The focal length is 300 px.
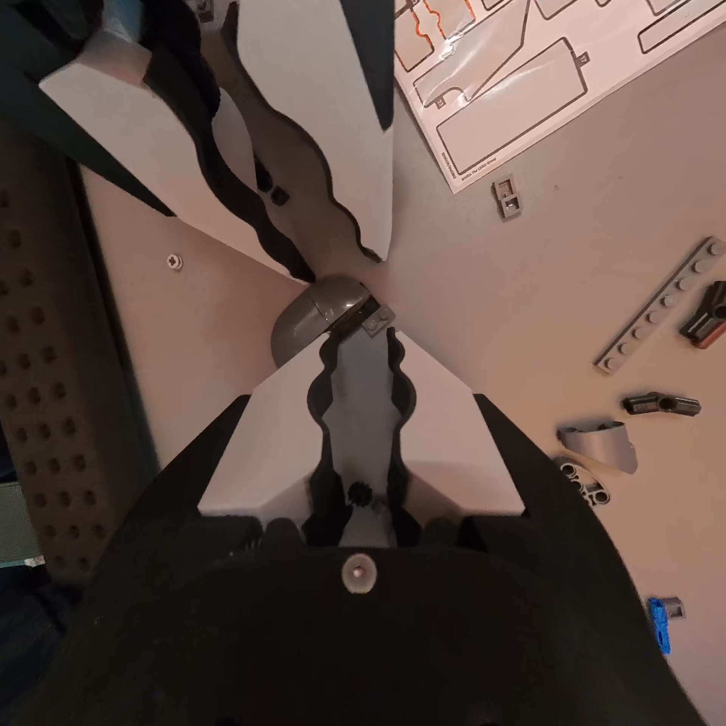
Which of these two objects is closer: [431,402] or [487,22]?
[431,402]

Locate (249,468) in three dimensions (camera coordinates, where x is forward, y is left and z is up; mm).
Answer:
(71, 26, -25)

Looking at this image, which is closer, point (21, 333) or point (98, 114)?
point (98, 114)

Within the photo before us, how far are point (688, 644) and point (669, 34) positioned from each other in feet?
0.857

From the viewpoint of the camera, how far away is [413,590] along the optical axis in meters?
0.047

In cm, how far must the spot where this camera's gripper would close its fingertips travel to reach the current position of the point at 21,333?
20.2

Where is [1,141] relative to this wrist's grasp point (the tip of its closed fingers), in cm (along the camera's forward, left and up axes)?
(1.3, 19.7, 10.5)

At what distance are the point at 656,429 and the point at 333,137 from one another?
0.175m

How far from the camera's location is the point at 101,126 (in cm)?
7.9

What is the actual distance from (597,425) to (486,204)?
0.114 metres

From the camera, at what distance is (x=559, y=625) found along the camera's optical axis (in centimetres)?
4.4

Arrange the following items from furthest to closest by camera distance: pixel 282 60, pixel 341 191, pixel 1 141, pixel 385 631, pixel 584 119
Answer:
pixel 1 141
pixel 584 119
pixel 341 191
pixel 282 60
pixel 385 631

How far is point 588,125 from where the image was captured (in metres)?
0.128

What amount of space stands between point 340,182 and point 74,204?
0.181 meters

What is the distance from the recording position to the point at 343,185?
0.100 m

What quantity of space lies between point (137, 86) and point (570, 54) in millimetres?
160

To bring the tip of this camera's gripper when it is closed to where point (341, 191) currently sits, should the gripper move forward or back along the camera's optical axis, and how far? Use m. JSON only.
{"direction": "back", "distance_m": 0.051}

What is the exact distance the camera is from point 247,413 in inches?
3.40

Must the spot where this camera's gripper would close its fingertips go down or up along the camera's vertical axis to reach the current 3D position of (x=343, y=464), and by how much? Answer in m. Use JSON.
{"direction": "down", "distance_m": 0.071}

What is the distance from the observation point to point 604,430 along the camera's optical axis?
132 millimetres

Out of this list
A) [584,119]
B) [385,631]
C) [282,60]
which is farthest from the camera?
[584,119]

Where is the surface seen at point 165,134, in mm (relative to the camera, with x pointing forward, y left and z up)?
(82, 53, 61)

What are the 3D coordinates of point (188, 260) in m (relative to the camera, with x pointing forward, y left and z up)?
(0.175, 0.100, 0.059)

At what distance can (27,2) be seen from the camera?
0.061 metres

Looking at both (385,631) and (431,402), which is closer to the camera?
(385,631)

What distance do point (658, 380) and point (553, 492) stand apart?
0.368 feet

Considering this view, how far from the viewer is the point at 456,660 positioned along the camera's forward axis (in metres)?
0.041
